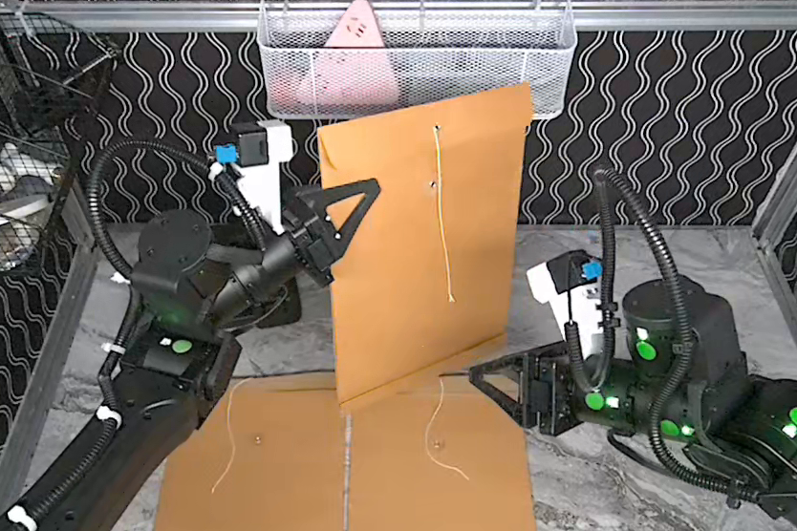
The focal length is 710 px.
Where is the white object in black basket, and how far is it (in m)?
(15, 189), 0.871 m
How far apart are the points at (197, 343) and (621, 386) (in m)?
0.346
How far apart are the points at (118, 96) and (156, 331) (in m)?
0.610
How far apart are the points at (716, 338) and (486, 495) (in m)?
0.520
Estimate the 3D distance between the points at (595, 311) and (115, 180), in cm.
90.3
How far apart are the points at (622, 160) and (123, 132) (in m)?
0.799
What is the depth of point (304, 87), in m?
0.908
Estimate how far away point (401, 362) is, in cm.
80.7
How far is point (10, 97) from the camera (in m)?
0.959
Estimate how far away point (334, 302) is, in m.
0.705
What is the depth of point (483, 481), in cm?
93.5
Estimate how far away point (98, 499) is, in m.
0.478
